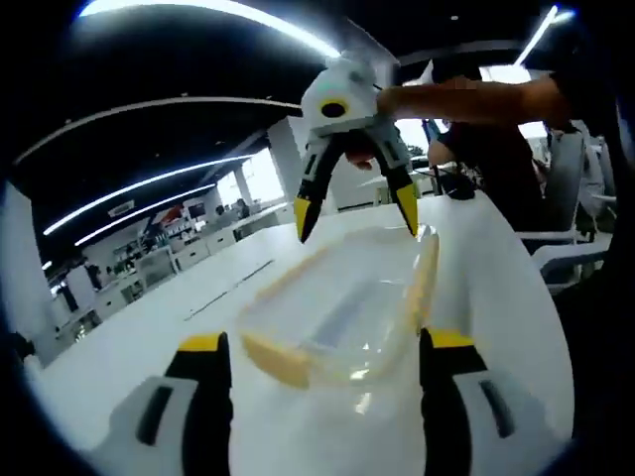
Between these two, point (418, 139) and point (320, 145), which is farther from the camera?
point (418, 139)

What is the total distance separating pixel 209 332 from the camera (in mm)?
280

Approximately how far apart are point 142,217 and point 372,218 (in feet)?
20.20

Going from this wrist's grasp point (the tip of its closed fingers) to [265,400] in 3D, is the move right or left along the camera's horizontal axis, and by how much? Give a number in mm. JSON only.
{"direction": "left", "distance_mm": 48}

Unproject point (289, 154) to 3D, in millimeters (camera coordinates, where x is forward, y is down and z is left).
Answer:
(4438, -1863, 729)

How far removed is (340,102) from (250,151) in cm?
579.5

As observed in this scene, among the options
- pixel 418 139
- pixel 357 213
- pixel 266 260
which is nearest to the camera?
pixel 266 260

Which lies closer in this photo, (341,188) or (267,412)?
(267,412)

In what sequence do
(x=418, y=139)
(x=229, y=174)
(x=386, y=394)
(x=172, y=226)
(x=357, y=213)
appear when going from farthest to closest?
(x=229, y=174) → (x=172, y=226) → (x=418, y=139) → (x=357, y=213) → (x=386, y=394)

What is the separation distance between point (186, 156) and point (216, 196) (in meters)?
1.97

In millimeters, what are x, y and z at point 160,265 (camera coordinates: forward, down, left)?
(1597, 283, 1590)

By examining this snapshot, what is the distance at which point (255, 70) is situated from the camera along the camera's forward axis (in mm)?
2118

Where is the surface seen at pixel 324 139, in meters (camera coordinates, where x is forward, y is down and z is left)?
(0.217, -0.109, -0.004)

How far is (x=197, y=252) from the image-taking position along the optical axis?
210.4 centimetres

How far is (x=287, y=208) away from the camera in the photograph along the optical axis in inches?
130.08

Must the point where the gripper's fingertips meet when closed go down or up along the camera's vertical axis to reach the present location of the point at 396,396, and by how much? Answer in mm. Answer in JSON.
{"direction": "down", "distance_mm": 68}

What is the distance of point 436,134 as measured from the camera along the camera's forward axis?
4.190ft

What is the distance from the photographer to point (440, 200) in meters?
0.58

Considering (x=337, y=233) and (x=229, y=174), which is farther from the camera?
(x=229, y=174)

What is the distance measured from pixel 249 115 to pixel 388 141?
4.24 meters

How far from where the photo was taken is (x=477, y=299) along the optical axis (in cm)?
16.8

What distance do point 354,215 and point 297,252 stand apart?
305 mm

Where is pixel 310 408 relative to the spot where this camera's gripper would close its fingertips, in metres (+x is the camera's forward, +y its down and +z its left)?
(0.002, 0.088, 0.007)

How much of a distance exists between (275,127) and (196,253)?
3.57 meters

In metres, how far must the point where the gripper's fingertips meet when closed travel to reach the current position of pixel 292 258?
0.41

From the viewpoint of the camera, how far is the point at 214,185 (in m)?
5.43

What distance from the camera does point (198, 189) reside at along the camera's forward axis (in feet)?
16.96
